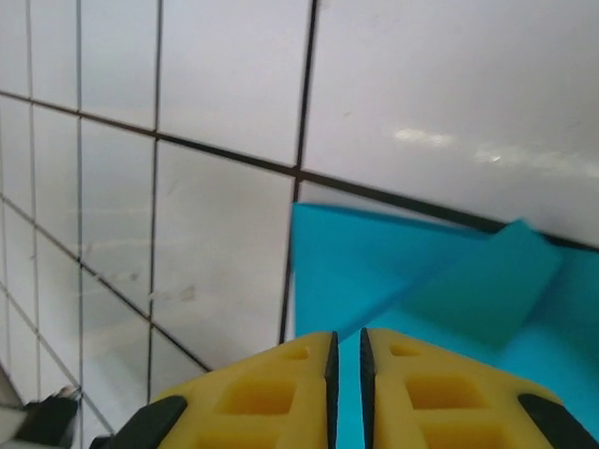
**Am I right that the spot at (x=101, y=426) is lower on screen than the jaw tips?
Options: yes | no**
yes

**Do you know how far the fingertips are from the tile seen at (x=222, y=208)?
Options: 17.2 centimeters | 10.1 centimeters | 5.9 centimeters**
10.1 centimeters

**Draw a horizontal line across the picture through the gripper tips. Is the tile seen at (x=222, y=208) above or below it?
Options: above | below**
above

